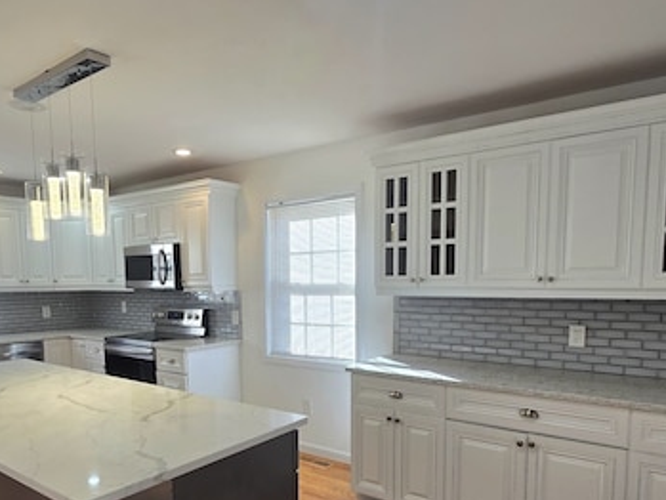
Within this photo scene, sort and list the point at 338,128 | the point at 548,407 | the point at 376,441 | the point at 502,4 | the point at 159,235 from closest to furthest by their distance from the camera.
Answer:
the point at 502,4 < the point at 548,407 < the point at 376,441 < the point at 338,128 < the point at 159,235

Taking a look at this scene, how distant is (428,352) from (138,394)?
1844 mm

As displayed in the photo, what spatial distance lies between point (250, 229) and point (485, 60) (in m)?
2.38

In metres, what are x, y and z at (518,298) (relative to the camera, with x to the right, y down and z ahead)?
(1.02, 0.30, 3.00)

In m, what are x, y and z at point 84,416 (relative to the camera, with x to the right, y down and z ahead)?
(-1.01, 0.68, 2.00)

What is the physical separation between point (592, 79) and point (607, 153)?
41 cm

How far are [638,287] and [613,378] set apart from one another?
1.69 ft

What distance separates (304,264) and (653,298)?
237 centimetres

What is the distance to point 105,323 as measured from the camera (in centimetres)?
557

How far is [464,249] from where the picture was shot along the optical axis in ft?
9.82

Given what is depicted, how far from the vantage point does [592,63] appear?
261cm

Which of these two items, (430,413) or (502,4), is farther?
(430,413)

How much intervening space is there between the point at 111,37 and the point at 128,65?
277mm

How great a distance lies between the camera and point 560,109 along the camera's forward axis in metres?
3.05

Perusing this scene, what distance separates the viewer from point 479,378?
107 inches

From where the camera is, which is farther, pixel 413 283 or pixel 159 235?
pixel 159 235

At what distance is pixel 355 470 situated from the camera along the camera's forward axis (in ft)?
9.89

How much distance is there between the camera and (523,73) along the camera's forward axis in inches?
106

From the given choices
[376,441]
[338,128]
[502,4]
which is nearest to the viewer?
[502,4]

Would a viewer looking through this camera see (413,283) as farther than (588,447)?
Yes

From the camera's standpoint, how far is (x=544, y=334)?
118 inches

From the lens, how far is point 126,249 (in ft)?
15.6

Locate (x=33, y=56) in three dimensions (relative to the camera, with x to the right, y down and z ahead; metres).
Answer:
(-1.27, -0.79, 2.29)
